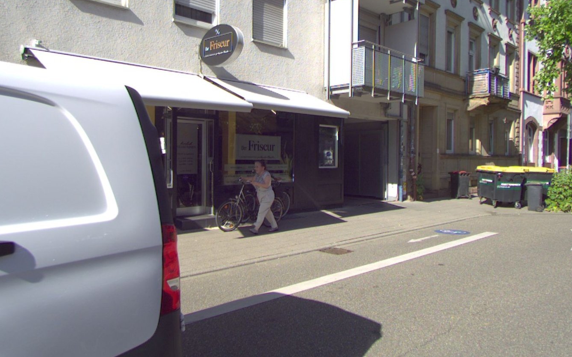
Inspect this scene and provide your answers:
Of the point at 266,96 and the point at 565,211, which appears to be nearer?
the point at 266,96

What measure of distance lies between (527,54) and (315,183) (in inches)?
733

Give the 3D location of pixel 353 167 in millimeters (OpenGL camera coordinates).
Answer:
(2555, 420, -16691)

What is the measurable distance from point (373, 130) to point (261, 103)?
835 centimetres

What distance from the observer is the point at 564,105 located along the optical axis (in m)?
27.2

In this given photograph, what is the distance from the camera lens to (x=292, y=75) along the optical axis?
11.2 m

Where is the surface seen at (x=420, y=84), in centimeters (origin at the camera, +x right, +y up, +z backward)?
(405, 276, -1337)

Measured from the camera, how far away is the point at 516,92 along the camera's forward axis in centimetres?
2376

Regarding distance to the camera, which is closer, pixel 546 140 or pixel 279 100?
pixel 279 100

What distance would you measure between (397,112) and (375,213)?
4.54 meters

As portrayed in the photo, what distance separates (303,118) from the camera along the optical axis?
1155 cm

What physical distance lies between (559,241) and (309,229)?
4.67 m

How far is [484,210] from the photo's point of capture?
14137mm

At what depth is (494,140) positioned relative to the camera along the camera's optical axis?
22308mm

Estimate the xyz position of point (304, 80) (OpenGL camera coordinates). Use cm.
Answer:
(50, 255, -1159)

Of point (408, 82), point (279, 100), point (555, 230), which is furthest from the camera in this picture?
point (408, 82)

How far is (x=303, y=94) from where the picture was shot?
35.2 feet

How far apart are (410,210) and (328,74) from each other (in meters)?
4.52

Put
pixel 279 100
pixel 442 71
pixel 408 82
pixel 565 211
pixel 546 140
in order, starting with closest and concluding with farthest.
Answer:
pixel 279 100
pixel 408 82
pixel 565 211
pixel 442 71
pixel 546 140

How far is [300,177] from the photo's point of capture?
38.2ft

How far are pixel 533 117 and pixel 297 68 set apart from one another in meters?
19.8

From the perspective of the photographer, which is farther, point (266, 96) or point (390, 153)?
point (390, 153)

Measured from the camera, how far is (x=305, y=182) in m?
11.7
